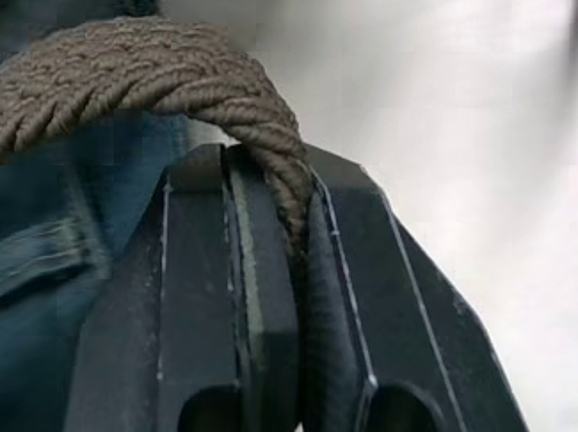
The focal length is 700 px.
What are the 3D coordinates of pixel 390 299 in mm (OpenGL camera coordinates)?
(9, -7, -66)

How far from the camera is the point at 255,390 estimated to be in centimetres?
6.3

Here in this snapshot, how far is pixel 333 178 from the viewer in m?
0.078

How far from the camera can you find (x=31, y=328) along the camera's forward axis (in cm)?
15.9

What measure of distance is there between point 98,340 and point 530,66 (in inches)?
6.05

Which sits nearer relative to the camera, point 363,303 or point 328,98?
point 363,303

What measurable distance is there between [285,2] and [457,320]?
0.158m

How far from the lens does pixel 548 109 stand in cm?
17.9

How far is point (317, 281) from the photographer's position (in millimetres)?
70

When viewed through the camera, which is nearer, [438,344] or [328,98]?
[438,344]

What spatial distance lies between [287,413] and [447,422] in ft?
0.047

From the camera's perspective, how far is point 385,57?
19.3 centimetres

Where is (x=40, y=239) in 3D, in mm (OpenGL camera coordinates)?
(-60, -6, -167)

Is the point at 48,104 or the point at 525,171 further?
the point at 525,171

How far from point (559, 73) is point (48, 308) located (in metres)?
0.139

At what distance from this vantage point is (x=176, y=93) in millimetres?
74

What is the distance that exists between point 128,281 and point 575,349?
4.70 inches

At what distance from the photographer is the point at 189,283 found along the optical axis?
6.4 centimetres

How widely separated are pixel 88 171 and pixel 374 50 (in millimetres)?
85

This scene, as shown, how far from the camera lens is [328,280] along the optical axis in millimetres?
68

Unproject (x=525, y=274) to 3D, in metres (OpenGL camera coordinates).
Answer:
(0.052, -0.013, -0.165)
